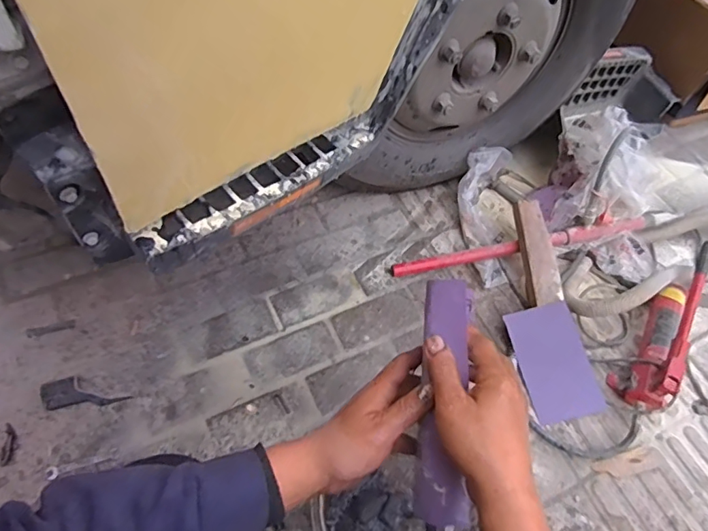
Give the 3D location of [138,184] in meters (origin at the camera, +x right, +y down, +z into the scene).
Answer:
(-0.221, -0.083, 0.509)

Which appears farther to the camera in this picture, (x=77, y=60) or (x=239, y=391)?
(x=239, y=391)

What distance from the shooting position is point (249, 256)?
113.4 centimetres

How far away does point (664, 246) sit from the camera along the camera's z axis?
1248 millimetres

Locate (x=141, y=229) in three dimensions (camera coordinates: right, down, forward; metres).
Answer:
(-0.251, -0.042, 0.586)

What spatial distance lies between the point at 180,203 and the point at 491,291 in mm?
766

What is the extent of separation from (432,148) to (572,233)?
0.380 meters

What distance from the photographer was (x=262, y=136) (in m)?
0.581

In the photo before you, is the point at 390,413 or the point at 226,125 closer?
the point at 390,413

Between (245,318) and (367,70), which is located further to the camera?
(245,318)

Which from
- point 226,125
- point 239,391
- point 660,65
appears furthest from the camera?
point 660,65

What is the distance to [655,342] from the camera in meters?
1.012

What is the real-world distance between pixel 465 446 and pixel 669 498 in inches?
30.13

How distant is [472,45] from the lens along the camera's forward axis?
92.4 centimetres

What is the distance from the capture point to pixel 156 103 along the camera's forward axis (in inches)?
17.93

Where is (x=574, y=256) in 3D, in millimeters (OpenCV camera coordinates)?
(523, -20, 1176)

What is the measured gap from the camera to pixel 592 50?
3.577 feet

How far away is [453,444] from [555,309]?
720 millimetres

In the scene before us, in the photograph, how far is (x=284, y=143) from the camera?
626 millimetres

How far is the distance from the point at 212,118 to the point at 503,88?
2.394ft

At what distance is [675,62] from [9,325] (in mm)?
1827

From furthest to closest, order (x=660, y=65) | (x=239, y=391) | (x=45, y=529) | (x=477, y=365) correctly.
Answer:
(x=660, y=65), (x=239, y=391), (x=477, y=365), (x=45, y=529)

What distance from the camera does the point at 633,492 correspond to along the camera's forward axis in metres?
0.918
